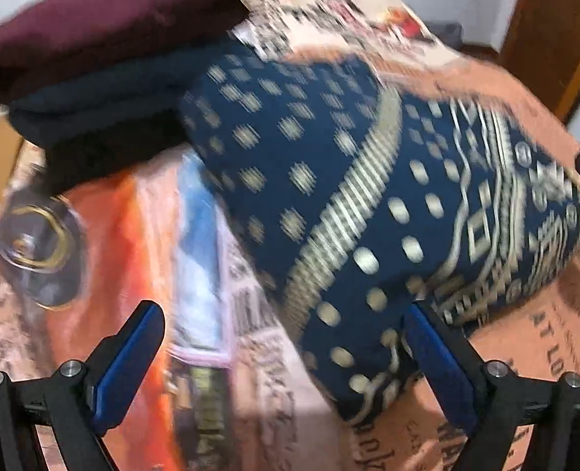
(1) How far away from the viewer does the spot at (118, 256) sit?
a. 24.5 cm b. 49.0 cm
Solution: a
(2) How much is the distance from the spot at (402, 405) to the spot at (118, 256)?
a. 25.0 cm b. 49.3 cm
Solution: a
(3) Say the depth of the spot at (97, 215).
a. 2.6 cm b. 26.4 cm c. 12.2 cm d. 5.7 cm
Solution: b
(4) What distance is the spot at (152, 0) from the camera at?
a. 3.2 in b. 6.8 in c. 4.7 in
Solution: b
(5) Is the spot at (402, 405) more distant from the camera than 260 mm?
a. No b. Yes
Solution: a
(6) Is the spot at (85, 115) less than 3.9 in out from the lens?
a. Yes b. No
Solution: b
